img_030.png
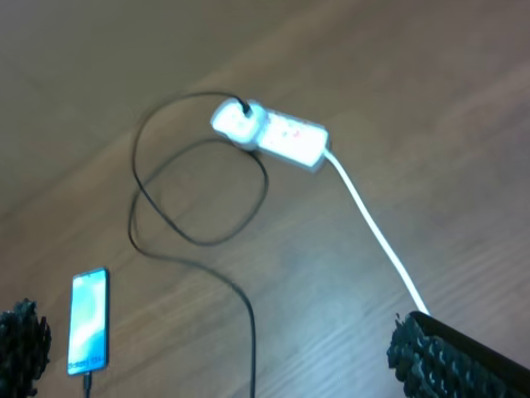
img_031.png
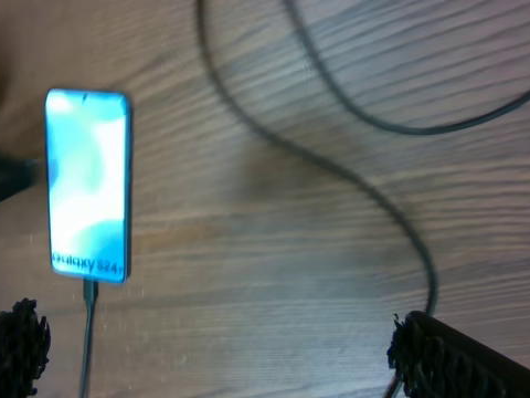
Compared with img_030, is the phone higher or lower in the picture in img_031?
Higher

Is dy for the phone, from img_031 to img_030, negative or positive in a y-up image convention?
Negative

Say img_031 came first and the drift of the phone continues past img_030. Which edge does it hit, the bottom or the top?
The bottom

